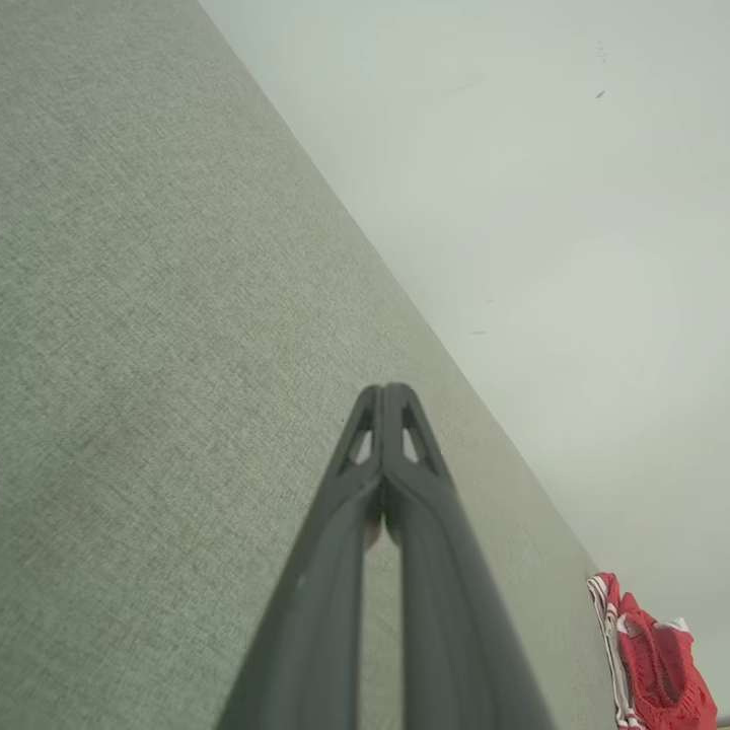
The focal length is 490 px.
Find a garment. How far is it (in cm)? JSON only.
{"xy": [662, 692], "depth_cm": 48.5}
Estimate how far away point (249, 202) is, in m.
0.33
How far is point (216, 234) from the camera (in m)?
0.27
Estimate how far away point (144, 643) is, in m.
0.16
